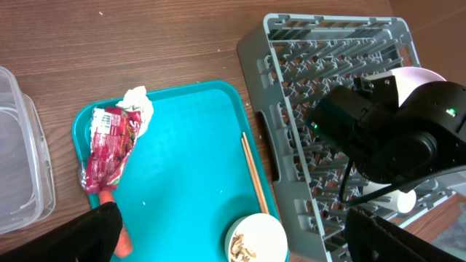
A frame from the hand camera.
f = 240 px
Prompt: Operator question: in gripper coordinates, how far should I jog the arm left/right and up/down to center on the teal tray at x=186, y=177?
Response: Left by 8.6cm, down by 19.5cm.

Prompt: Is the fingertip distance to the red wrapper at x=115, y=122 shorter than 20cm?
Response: No.

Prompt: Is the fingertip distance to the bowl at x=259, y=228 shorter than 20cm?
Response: No.

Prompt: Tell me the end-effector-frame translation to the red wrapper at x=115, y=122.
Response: Left by 18.6cm, down by 7.8cm, forward by 26.7cm.

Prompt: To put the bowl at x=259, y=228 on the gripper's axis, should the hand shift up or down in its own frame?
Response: Down.

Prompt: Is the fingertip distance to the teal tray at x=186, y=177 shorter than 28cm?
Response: No.

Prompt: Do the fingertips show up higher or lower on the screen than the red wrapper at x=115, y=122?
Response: Lower.

